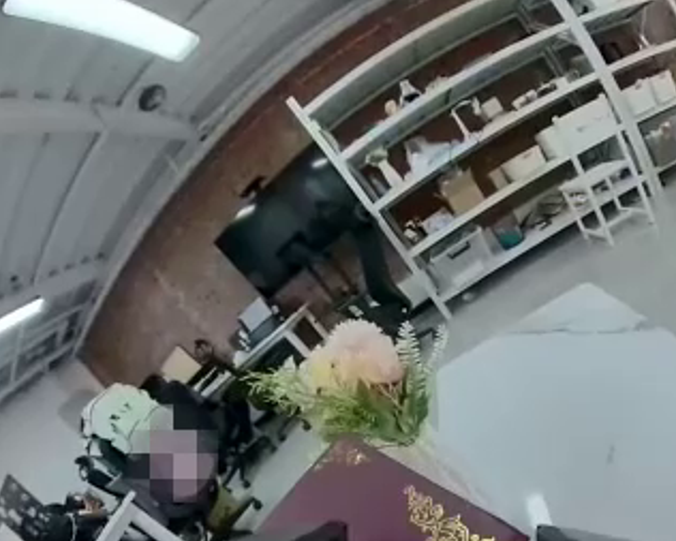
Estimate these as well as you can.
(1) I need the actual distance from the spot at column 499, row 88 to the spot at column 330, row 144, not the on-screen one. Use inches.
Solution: 55.7 in.
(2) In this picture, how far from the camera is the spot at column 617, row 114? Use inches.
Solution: 74.7 in.
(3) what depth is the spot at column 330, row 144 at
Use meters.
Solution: 2.509 m.
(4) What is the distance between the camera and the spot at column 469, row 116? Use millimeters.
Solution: 2462 mm.
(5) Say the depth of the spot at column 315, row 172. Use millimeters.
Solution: 2812 mm.
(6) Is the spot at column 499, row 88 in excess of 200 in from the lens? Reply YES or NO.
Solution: NO.
